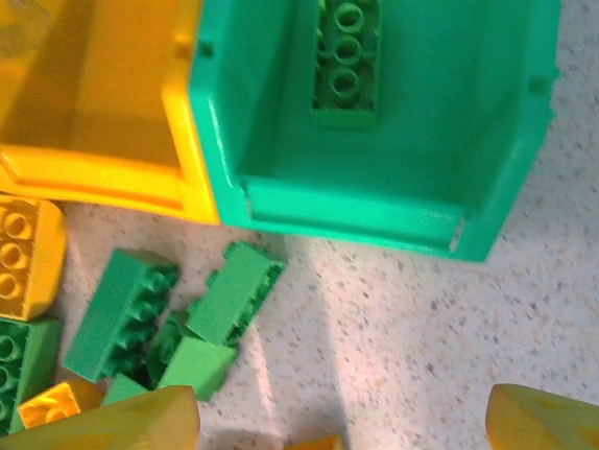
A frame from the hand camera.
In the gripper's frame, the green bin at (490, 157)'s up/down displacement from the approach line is 3.8cm up.
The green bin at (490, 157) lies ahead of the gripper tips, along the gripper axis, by 8.5cm.
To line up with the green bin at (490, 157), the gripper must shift right.
